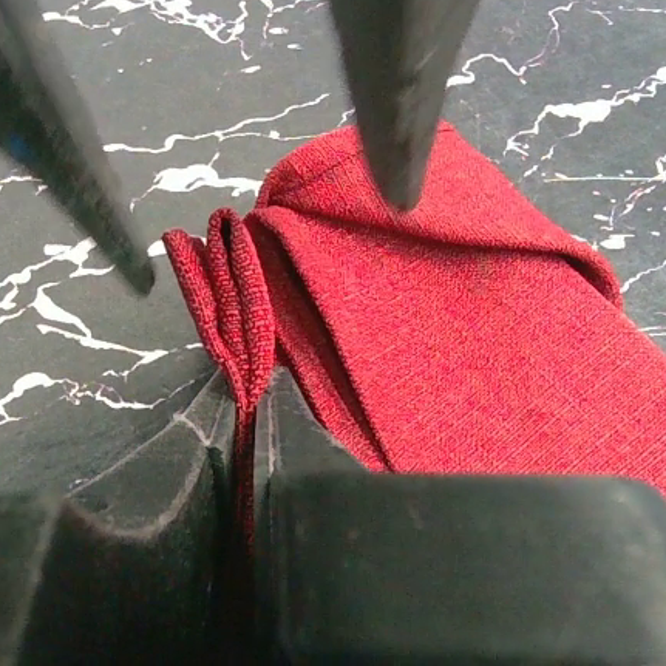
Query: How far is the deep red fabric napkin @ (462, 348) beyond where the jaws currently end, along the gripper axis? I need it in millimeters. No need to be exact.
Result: 26 mm or so.
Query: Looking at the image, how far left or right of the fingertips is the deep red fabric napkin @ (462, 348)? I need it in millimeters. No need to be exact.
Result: Probably 58 mm to the right.
